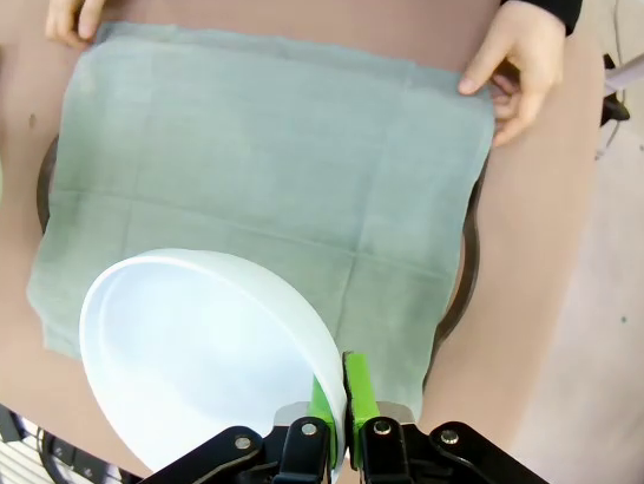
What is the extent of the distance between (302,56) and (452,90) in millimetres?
135

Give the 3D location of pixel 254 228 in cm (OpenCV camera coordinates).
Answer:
(-5.9, -1.2, 37.2)

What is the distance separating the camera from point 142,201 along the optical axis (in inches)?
14.91

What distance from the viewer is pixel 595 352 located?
3.982 ft

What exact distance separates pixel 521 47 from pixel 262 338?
31.5 centimetres

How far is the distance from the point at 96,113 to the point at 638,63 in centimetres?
89.5

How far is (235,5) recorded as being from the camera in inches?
14.54

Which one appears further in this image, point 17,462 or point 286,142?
point 17,462

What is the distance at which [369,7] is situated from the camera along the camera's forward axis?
1.182ft

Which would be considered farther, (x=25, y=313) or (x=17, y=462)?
(x=17, y=462)

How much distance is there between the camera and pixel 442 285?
1.176ft

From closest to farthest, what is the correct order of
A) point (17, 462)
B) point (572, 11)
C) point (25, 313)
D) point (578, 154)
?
1. point (572, 11)
2. point (578, 154)
3. point (25, 313)
4. point (17, 462)

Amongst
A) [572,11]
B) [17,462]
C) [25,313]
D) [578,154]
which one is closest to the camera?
[572,11]

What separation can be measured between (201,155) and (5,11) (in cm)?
38.5

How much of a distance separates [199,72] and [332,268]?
0.214 metres

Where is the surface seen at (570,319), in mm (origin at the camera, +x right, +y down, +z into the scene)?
(807, 246, 1218)

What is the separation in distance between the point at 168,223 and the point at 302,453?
1.065 feet

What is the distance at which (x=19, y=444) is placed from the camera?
1.898 ft

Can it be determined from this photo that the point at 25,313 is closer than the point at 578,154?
No

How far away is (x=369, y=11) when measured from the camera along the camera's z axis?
0.360 meters

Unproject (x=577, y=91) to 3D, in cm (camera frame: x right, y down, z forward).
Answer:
(24.6, -15.0, 34.8)

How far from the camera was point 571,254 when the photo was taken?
0.358 m

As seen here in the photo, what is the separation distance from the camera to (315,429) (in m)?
0.101
